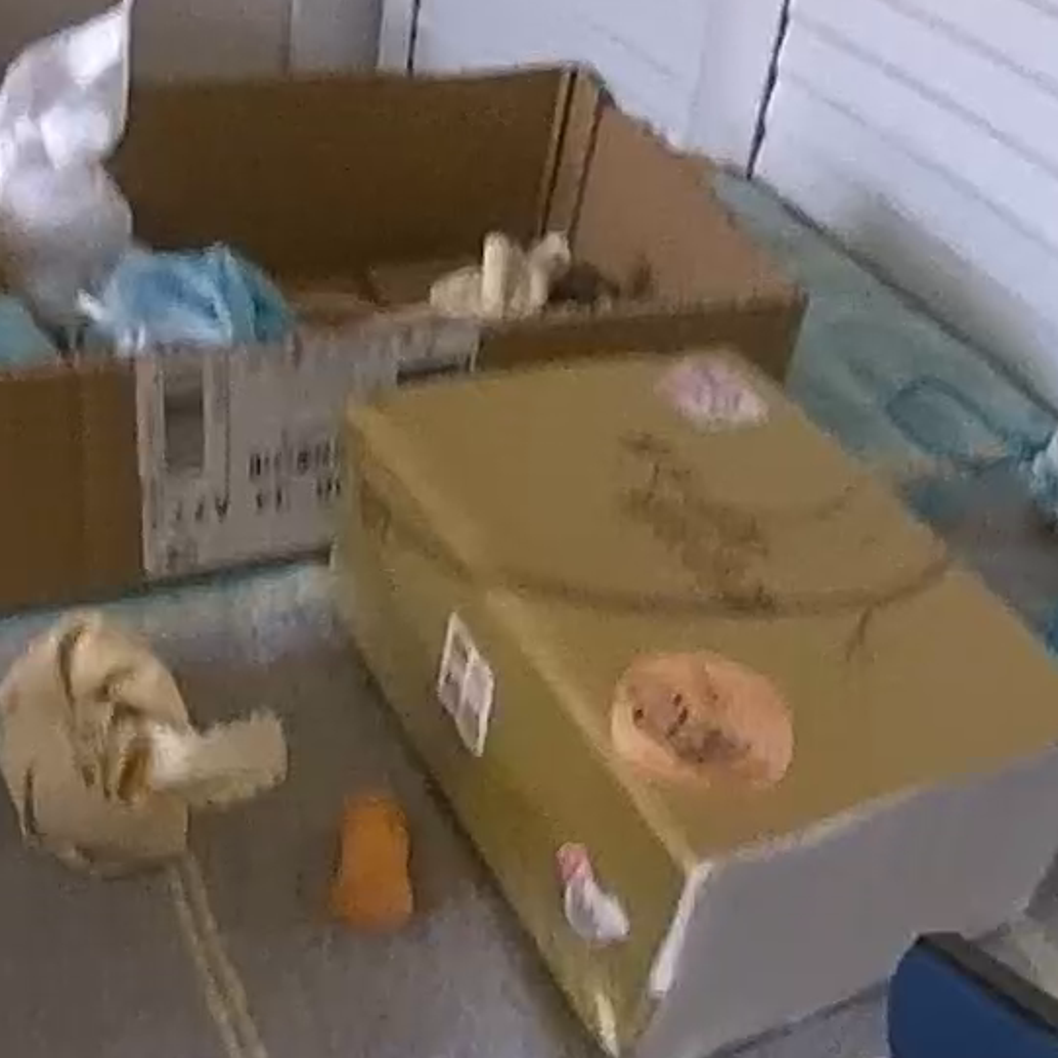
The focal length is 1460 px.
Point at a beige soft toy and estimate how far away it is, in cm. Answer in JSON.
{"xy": [112, 744], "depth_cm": 24.8}
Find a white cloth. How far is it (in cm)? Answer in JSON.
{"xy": [61, 145], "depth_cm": 35.0}
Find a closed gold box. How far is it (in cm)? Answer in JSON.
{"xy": [691, 656], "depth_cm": 23.7}
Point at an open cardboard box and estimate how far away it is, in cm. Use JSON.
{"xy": [81, 478], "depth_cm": 29.8}
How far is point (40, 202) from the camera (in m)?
0.352
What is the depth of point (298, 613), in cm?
32.7
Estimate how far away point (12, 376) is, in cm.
27.5
